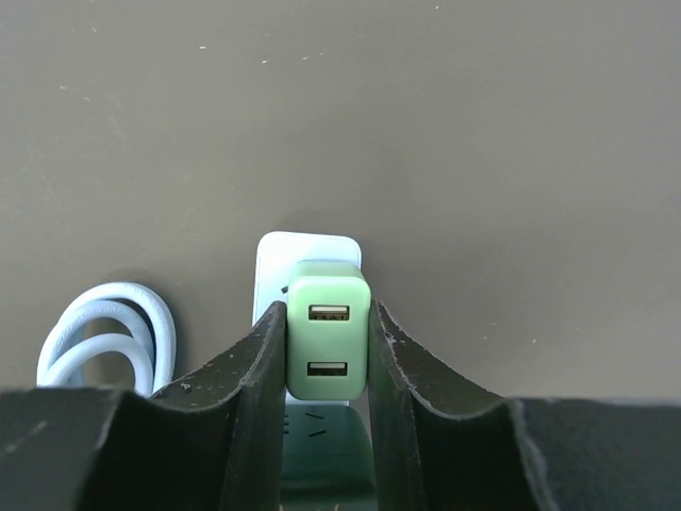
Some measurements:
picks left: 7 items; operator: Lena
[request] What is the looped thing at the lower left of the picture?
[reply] a coiled cord
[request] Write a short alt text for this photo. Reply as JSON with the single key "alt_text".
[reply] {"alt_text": "A dark gripper holding a small pale green block with two USB ports above a grey-brown surface"}
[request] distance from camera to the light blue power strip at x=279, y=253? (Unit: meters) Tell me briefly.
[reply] Estimated at 0.184 meters.
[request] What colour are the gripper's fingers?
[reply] The gripper's fingers are black.
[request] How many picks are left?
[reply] 7 items
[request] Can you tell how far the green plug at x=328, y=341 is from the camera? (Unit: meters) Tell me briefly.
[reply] Approximately 0.108 meters.
